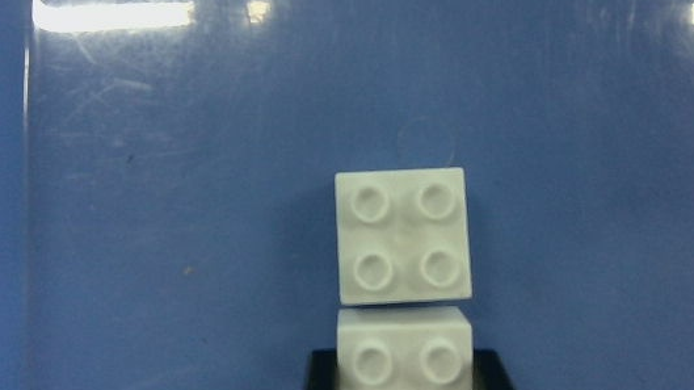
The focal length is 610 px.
Any idea how wide the block located at (403, 240) is? Approximately 3.1cm.
What's the range from the camera to the block located at (403, 240)? Approximately 14.6cm.
